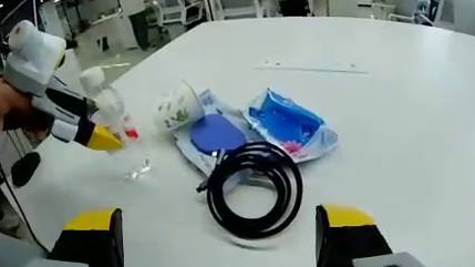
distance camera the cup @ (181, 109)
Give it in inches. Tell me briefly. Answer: Seen from the camera, the cup @ (181, 109) lies at a depth of 15.0 in.
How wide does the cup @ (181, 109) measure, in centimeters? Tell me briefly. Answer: In reality, the cup @ (181, 109) is 5.9 cm wide.
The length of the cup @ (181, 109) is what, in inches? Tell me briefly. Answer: The longest side of the cup @ (181, 109) is approximately 3.4 in.
